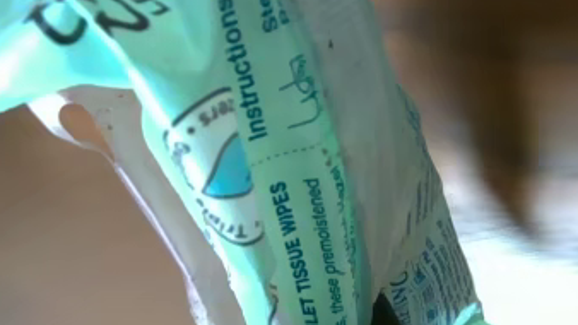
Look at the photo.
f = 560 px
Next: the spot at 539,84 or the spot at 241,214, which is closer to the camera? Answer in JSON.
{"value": "spot at 241,214"}
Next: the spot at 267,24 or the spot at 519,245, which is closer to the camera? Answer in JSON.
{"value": "spot at 267,24"}
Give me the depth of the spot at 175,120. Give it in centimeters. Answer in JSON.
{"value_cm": 6.2}
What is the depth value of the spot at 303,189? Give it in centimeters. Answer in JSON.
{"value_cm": 6.6}
